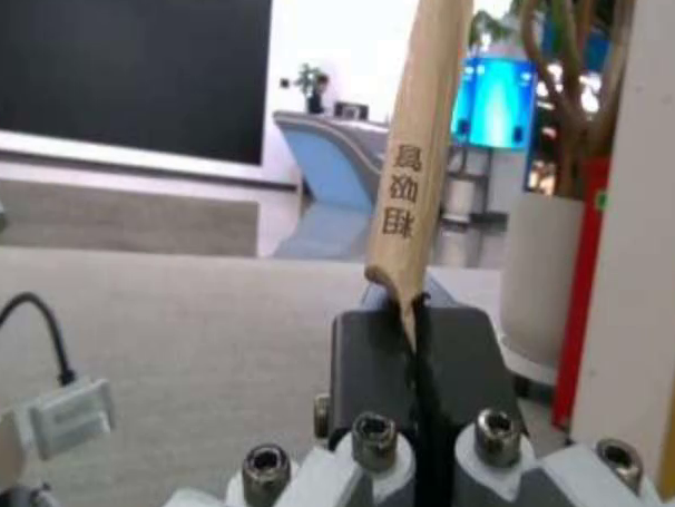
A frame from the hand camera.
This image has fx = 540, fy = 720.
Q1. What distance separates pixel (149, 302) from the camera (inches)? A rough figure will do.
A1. ~84 in.

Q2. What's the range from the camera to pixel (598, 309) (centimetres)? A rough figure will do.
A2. ~130 cm.

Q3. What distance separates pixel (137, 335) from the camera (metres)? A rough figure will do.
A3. ~1.79 m.

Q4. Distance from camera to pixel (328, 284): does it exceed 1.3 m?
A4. Yes.

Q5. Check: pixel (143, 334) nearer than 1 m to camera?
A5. No.

